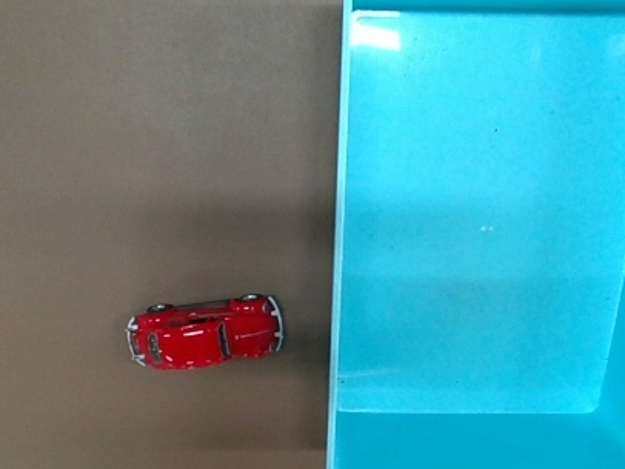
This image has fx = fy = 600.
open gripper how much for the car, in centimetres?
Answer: 4.6
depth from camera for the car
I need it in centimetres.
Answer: 42.6
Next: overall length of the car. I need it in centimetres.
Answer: 11.7
